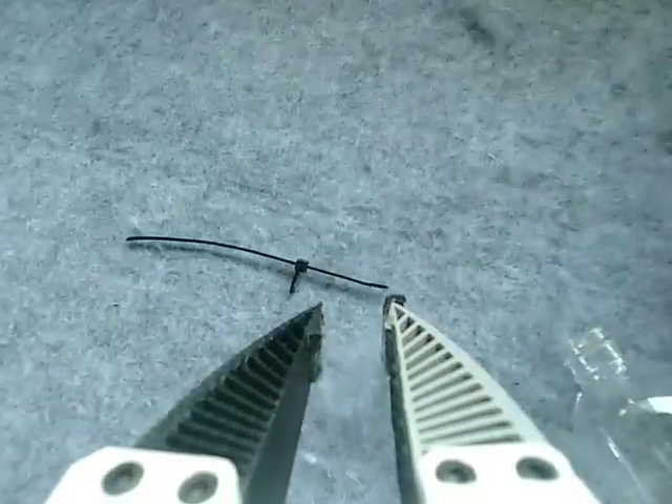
(1) Report the point-to-point distance between the spot at pixel <513, 405> and the spot at pixel <417, 143>.
A. 13.3 cm
B. 22.3 cm
C. 8.0 cm
D. 37.3 cm
Solution: A. 13.3 cm
(2) From this vantage point, how far off is the spot at pixel <394, 296>?
A. 17.8 cm
B. 10.0 cm
Solution: A. 17.8 cm
(3) Can you tell how far the spot at pixel <417, 143> is from the camera?
A. 20.2 cm
B. 9.7 cm
Solution: A. 20.2 cm
(4) Of the spot at pixel <513, 405> and the spot at pixel <285, 361>, which is a longer way from the camera?
A. the spot at pixel <285, 361>
B. the spot at pixel <513, 405>
Solution: A. the spot at pixel <285, 361>
